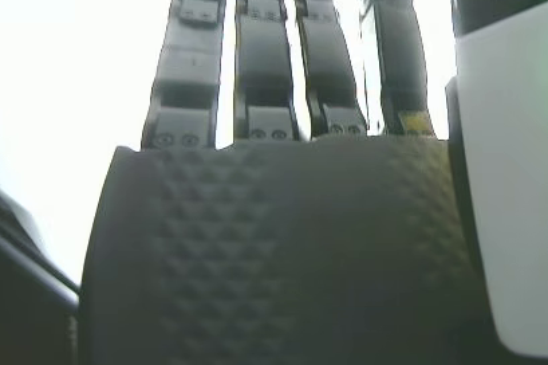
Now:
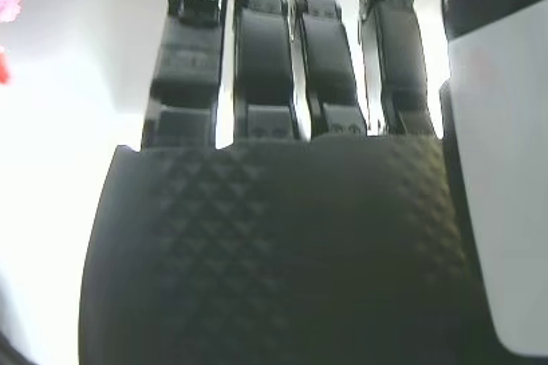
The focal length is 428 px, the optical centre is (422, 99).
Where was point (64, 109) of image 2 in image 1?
out of view
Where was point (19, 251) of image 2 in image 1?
out of view
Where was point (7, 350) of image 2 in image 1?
out of view
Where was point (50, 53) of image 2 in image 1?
out of view
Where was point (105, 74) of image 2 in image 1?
out of view
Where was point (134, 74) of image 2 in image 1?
out of view
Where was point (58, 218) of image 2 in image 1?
[32, 36]
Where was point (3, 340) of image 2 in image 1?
out of view
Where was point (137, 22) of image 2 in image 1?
out of view
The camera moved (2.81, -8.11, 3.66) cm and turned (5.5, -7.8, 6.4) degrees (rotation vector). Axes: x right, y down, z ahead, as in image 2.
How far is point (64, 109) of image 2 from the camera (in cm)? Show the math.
In image 1: out of view, so can't triangulate
Depth ≈ 33.0 cm
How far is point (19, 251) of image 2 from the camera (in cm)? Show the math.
In image 1: out of view, so can't triangulate
Depth ≈ 32.5 cm
